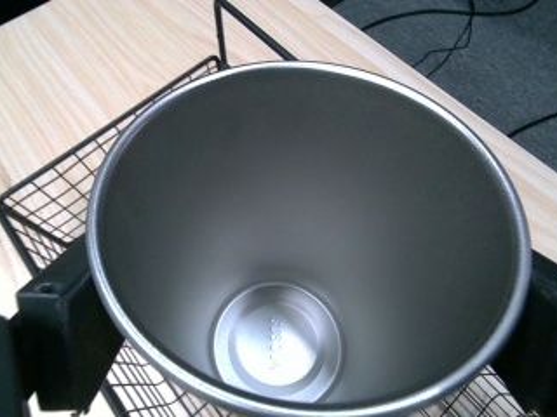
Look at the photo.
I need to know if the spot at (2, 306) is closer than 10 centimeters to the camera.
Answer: No.
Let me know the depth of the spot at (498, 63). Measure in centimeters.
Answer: ~119.6 centimeters.
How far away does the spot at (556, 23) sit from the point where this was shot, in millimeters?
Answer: ~1267 millimeters.
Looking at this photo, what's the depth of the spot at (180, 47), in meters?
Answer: ~0.326 meters.
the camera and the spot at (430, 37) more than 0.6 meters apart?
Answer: Yes.
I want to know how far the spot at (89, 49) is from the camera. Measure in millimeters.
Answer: ~324 millimeters.
